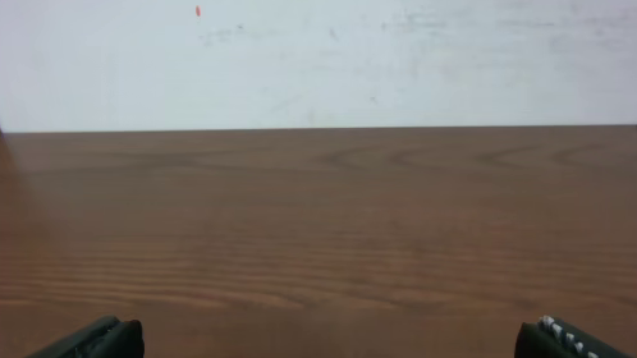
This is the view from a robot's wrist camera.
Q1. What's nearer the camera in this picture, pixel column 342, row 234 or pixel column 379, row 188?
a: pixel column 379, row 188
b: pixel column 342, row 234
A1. b

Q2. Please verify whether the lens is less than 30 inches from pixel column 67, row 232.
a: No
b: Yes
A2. b

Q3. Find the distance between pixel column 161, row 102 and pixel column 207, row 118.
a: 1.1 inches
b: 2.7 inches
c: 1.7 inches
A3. b

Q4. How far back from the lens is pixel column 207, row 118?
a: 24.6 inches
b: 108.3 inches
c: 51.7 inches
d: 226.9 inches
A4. a

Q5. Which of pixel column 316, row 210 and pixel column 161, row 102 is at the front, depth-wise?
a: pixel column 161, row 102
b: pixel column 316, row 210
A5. b

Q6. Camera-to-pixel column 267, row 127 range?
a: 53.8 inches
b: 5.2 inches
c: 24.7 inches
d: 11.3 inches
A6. c

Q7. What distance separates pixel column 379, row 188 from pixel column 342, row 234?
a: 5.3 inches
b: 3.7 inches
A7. b

